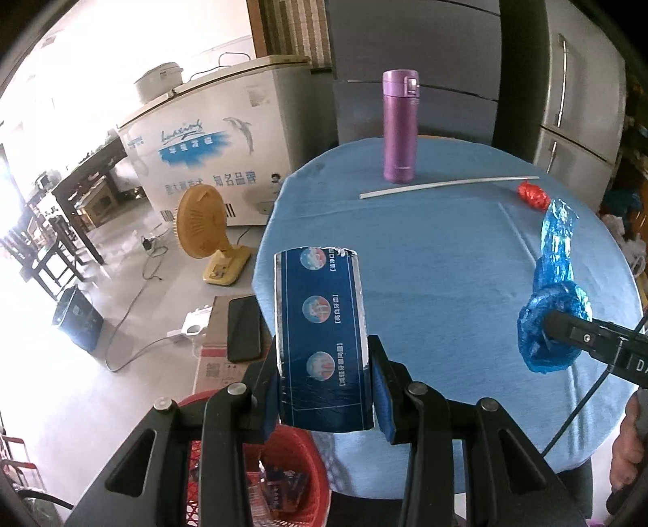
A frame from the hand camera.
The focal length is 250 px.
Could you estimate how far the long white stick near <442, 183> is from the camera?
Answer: I'd estimate 0.446 m.
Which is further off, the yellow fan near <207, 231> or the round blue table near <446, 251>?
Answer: The yellow fan is the farther one.
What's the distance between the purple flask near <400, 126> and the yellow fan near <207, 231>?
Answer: Roughly 0.913 m in a straight line.
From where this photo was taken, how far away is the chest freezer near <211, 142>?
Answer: Depth: 0.954 m.
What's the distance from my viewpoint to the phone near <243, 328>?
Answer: I'd estimate 0.472 m.
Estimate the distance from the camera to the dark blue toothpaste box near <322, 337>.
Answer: 0.104 m.
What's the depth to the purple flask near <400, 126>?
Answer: I'd say 0.365 m.
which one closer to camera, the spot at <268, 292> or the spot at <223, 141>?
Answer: Going with the spot at <268, 292>.
